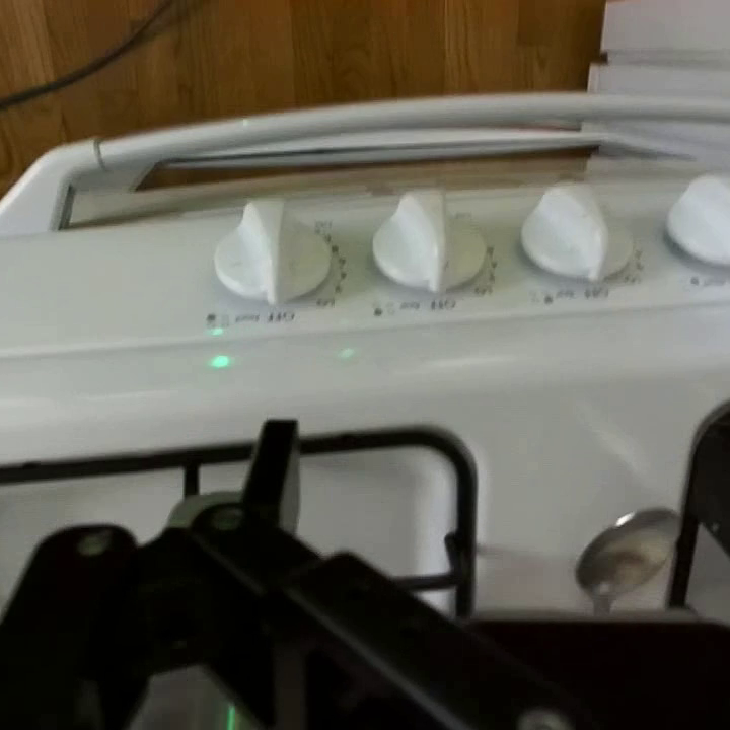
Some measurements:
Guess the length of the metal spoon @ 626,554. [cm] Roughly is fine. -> 5
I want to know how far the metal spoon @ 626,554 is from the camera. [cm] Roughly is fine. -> 32
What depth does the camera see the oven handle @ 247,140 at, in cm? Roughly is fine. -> 42
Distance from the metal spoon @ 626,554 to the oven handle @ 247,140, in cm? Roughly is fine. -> 29
